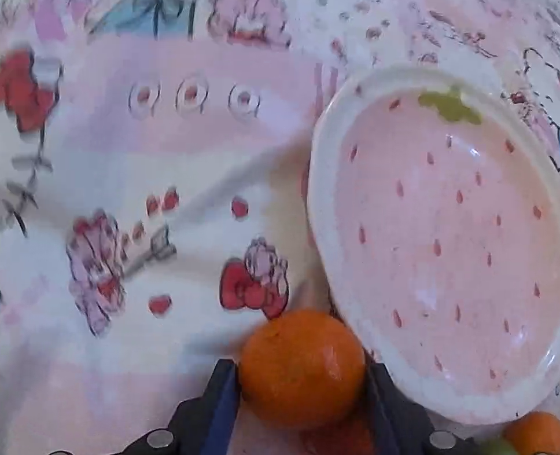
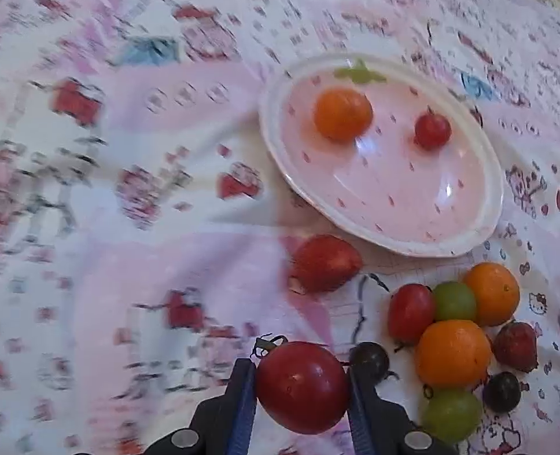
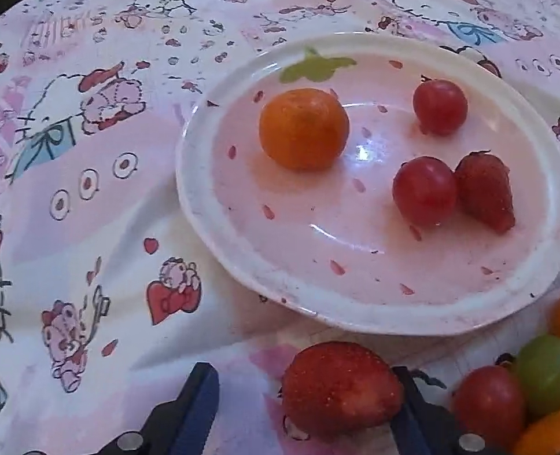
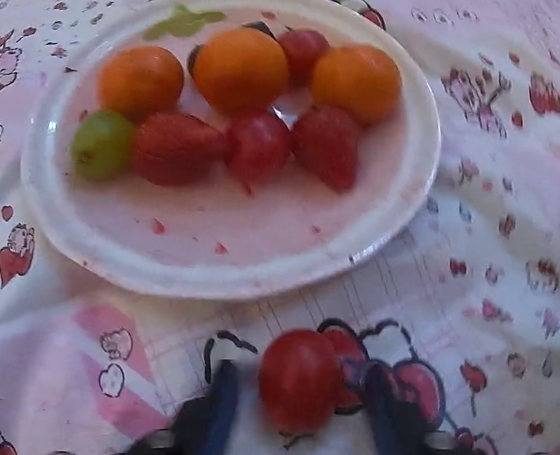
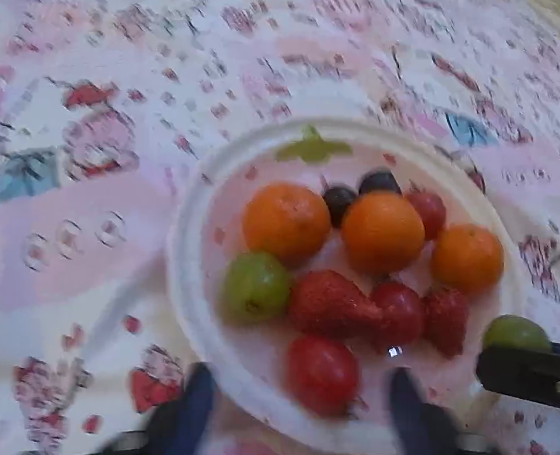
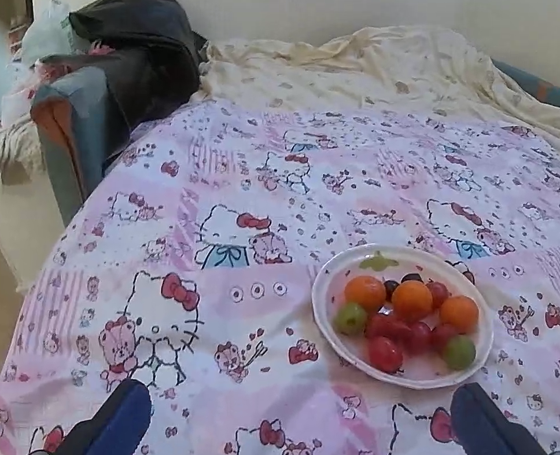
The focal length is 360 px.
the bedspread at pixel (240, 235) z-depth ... 43 cm
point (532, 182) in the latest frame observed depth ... 62 cm
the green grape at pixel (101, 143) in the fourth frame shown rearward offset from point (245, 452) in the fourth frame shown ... 3 cm
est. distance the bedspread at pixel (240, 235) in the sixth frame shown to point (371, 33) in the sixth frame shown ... 133 cm
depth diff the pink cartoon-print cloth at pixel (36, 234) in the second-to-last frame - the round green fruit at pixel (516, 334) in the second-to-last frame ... 4 cm
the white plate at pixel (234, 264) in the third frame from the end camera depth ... 13 cm
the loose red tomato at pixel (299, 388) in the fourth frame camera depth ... 10 cm
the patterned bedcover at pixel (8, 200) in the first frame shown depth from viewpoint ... 12 cm
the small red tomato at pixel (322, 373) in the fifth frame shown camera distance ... 14 cm
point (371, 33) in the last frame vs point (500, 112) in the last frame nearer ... Point (500, 112) in the last frame
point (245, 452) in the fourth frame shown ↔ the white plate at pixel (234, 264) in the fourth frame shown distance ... 7 cm
